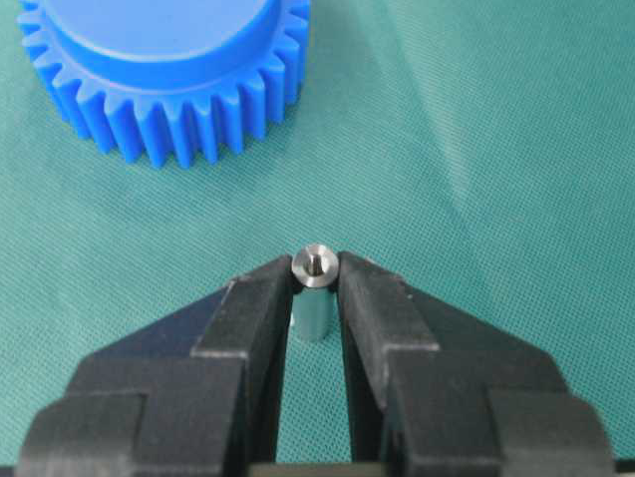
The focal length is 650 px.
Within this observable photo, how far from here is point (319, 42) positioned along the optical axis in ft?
0.789

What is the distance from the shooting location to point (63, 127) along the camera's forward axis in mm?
219

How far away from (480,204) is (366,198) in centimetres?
3.8

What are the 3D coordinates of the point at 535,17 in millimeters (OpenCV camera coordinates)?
(85, -86, 253)

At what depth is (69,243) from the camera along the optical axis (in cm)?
20.2

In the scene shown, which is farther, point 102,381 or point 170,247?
point 170,247

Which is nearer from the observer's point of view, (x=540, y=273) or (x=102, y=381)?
(x=102, y=381)

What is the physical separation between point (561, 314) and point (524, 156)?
2.28 inches

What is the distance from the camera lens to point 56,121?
220mm

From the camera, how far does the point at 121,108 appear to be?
6.93 inches

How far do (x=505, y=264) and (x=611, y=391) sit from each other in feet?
0.158

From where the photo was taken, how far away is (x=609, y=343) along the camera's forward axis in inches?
7.77

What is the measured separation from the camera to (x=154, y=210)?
20.8cm

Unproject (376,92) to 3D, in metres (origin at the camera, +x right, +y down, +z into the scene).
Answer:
(0.021, -0.052, 0.233)

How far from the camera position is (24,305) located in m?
0.193

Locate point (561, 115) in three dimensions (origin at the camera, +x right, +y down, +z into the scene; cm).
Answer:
(8.8, -4.4, 23.4)

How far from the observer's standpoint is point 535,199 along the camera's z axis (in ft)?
0.717

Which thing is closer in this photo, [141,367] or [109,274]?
[141,367]

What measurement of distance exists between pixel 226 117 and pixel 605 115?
13.8 centimetres

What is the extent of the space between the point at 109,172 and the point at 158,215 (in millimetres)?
23

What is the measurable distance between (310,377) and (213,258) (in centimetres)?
4.8
